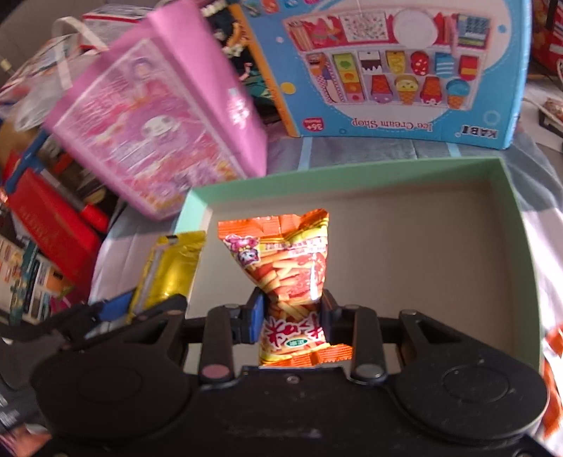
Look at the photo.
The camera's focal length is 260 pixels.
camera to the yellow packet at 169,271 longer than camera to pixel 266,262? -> yep
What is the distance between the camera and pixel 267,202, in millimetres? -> I'd estimate 323 millimetres.
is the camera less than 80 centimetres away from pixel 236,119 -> yep
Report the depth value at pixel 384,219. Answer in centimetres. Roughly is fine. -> It's about 27 centimetres away.
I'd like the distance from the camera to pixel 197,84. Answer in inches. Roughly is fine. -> Roughly 9 inches.
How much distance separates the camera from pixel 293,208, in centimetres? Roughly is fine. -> Roughly 32 centimetres.
